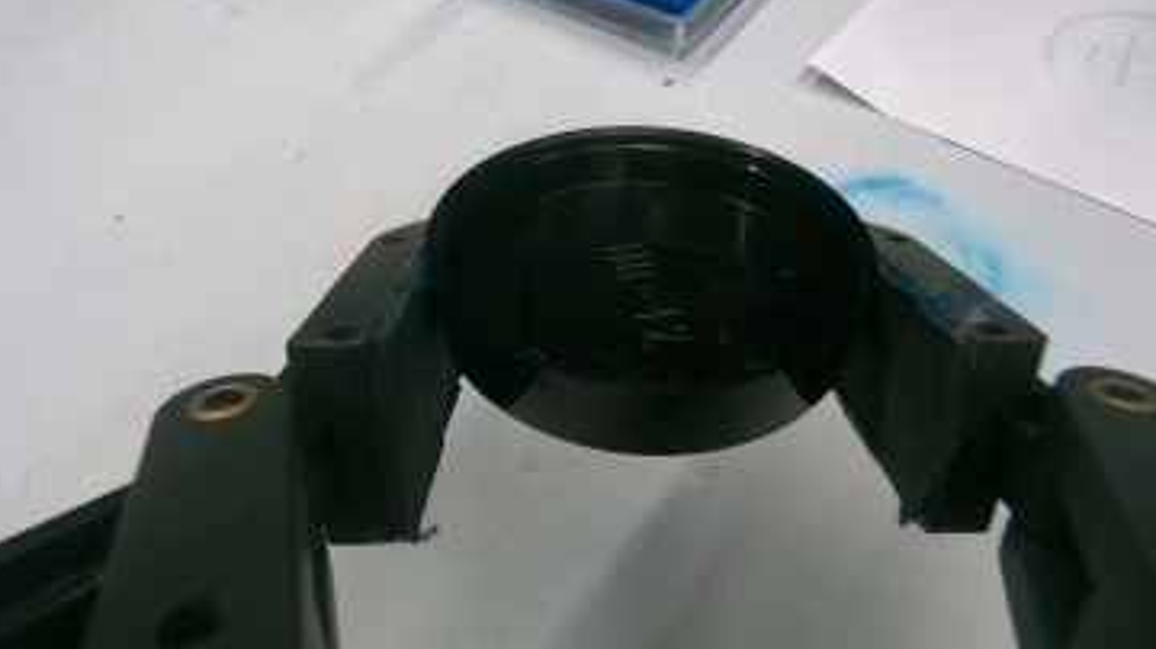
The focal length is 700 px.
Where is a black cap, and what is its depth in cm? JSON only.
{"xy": [653, 284], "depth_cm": 9.5}
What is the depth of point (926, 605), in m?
0.124
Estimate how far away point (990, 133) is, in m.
0.176
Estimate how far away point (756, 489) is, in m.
0.139
